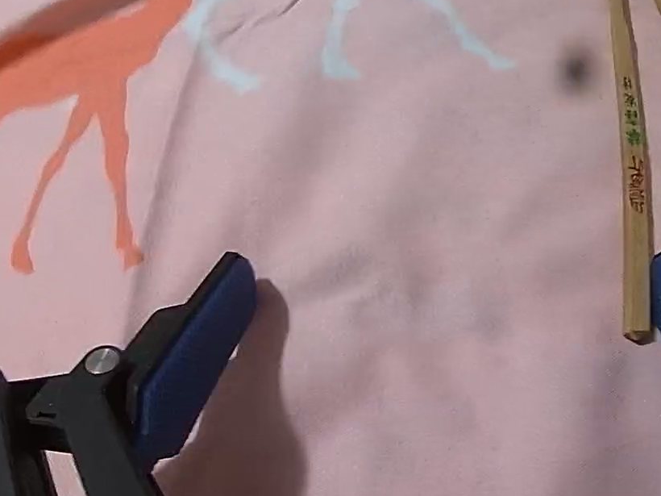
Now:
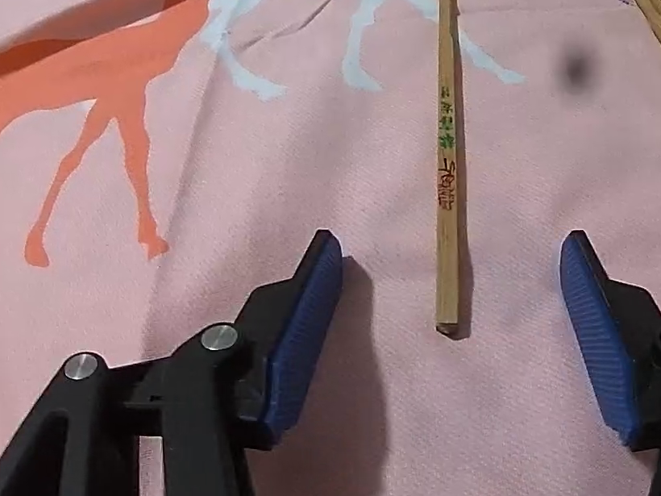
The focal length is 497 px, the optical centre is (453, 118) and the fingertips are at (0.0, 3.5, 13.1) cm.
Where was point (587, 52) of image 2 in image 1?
[584, 32]
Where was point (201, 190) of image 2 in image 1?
[176, 194]
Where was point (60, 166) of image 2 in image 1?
[44, 168]
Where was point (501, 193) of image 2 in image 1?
[482, 191]
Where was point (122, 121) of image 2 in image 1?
[103, 119]
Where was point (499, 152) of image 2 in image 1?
[482, 146]
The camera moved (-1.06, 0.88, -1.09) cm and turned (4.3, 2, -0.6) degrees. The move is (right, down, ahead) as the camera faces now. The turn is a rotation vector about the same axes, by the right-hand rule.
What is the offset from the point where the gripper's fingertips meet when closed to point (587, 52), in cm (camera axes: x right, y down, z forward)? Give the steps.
Same point in image 1: (584, 32)
Lens distortion: small
Corrected for the turn = (584, 32) rotated by (-4.3, -2, 0.6) degrees = (565, 72)
Shift in x = 565 - 587 = -22 px
Pixels from centre = 565 - 453 = 112 px
Depth = (focal length · move right - pixels from centre · move ahead) / shift = (497 · (-1.06) - 112 · (-1.09)) / (-22) = (-526.82 - (-122.08)) / (-22) = -404.74 / (-22) = 18.4 cm
Right of the camera ≈ 5.1 cm
Down from the camera ≈ -2.5 cm
From the fingertips = (right, down, depth) - fingertips = (5.1, -2.5, 18.4) - (0.0, 3.5, 13.1) = (5.1, -6.0, 5.3) cm
Between the fingers? no
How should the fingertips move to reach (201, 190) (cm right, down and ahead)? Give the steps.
Same point in image 1: (176, 194)
Lens distortion: too large to triangulate
Depth ≈ 13.6 cm
Right of the camera ≈ -7.6 cm
Down from the camera ≈ 2.2 cm
From the fingertips = (right, down, depth) - fingertips = (-7.6, 2.2, 13.6) - (0.0, 3.5, 13.1) = (-7.6, -1.3, 0.5) cm
Between the fingers? no
